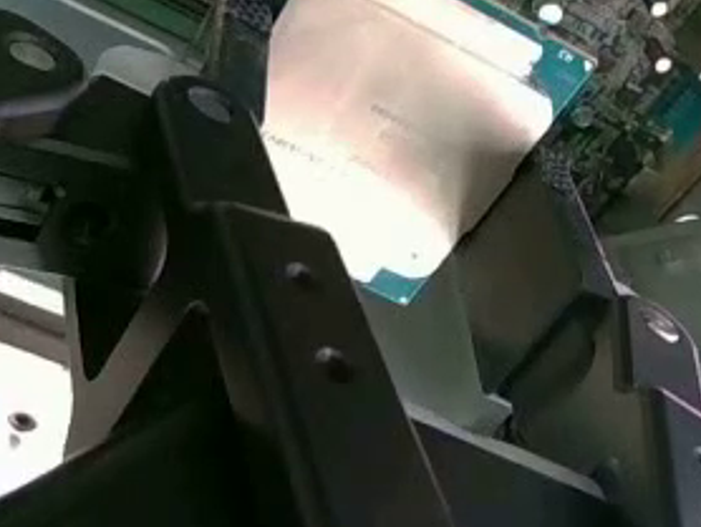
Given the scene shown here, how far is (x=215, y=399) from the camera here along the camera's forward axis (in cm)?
8.2

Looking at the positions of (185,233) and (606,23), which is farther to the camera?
(606,23)

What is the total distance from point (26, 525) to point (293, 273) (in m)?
0.033

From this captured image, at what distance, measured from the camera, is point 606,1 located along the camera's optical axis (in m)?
0.333

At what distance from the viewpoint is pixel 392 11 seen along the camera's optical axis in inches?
5.51

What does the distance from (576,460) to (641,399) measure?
0.034ft

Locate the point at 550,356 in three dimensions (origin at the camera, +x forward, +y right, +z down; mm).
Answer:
(132, 26, 12)

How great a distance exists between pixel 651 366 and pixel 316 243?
1.73 inches

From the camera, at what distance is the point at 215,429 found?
0.079 m

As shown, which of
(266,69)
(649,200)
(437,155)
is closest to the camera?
(266,69)

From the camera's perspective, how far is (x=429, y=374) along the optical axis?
0.297 m

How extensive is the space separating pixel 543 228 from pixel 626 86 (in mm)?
228

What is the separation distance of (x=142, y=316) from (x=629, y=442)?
0.050 m

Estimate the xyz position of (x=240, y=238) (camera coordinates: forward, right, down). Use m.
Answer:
(0.090, -0.010, -0.002)

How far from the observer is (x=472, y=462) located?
93 millimetres

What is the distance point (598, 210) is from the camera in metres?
0.382

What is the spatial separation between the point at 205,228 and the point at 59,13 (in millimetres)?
247

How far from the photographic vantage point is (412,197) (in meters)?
0.159

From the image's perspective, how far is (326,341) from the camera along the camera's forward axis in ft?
0.274

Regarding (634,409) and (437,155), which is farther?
(437,155)

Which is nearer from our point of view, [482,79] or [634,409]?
[634,409]

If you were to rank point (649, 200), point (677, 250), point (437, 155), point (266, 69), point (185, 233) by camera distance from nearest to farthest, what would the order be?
1. point (185, 233)
2. point (266, 69)
3. point (437, 155)
4. point (677, 250)
5. point (649, 200)

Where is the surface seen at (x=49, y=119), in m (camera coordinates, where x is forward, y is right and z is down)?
(0.101, -0.031, -0.015)
